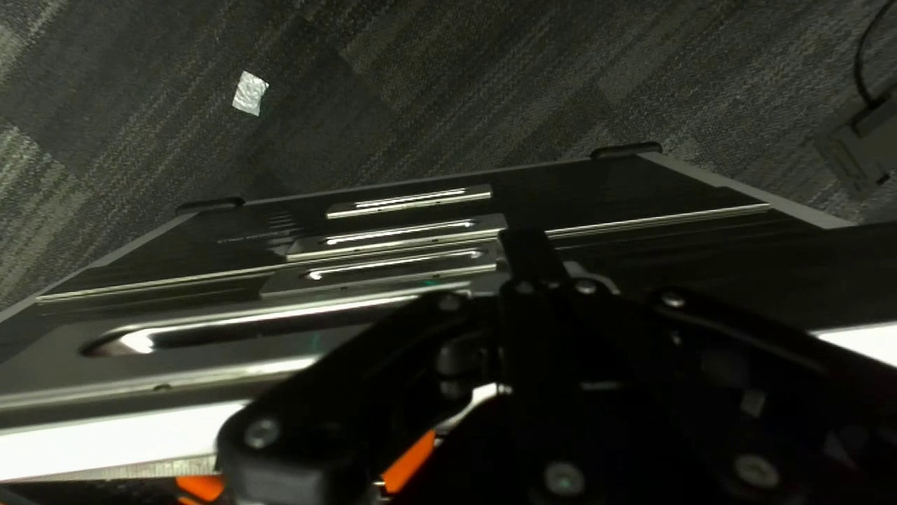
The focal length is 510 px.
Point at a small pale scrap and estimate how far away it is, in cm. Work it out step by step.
Location: (250, 93)
Opposite edges: (244, 111), (255, 77)
Apparent span = √((255 - 244)² + (111 - 77)²) = 36 px
True span ≈ 6.6 cm
Distance from the camera = focal length · true span / apparent span = 510 · 6.6 / 36 = 93.5 cm
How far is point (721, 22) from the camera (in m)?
0.857
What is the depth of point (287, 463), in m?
0.078
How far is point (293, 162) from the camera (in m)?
0.973
